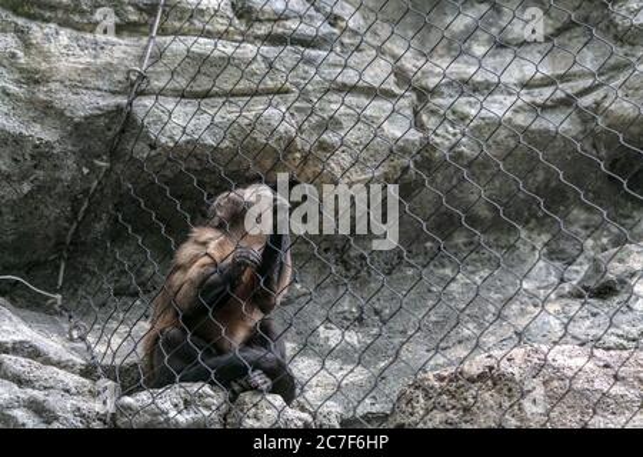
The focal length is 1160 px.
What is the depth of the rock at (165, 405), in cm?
272.1
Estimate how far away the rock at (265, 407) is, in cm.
273.2
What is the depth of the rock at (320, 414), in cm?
290.6
